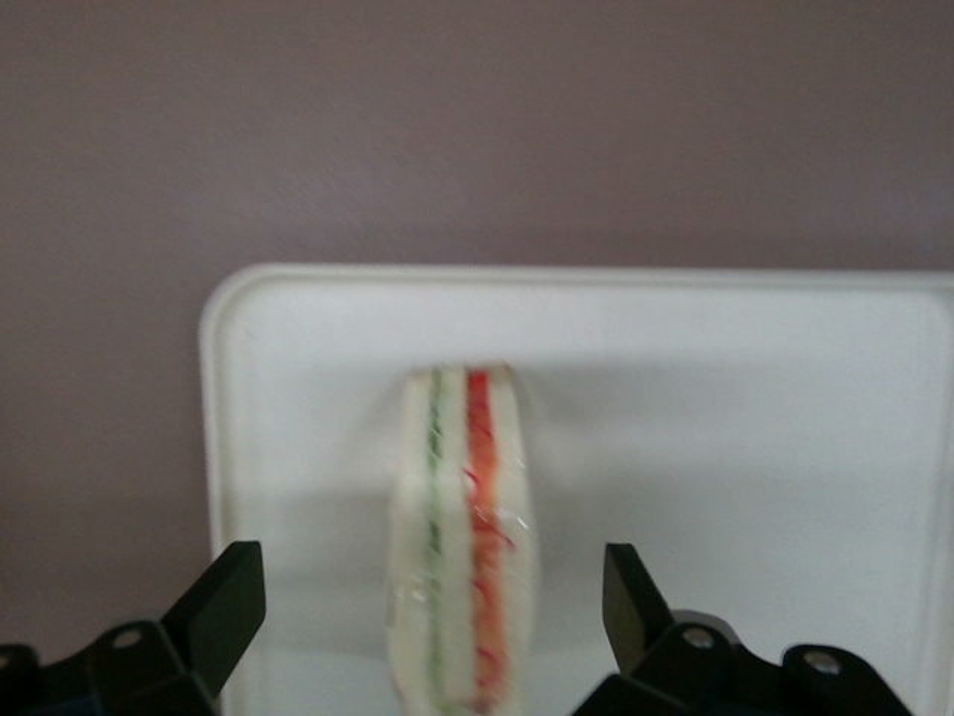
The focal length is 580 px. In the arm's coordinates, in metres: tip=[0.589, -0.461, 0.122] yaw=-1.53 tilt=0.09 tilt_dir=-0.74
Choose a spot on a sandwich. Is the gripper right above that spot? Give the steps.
Sandwich: at (462, 536)
Going straight down, the gripper lands at: (438, 500)
Gap right in the picture ~ 0.009 m
Gap up in the picture ~ -0.011 m
Picture right, in the arm's axes = (cos(yaw), sin(yaw)) = (cos(-1.53), sin(-1.53)) = (0.041, -0.999)
Picture up, in the arm's axes = (-sin(yaw), cos(yaw)) = (0.999, 0.041)
Move = gap right * picture right + gap up * picture up = 0.009 * (0.041, -0.999) + (-0.011) * (0.999, 0.041) = (-0.011, -0.009) m
Target = tip + move = (0.589, -0.461) + (-0.011, -0.009) = (0.578, -0.470) m
Distance to move = sqrt((-0.011)**2 + (-0.009)**2) = 0.014 m
Lined up (within 0.02 m)? 0.014 < 0.02, so yes
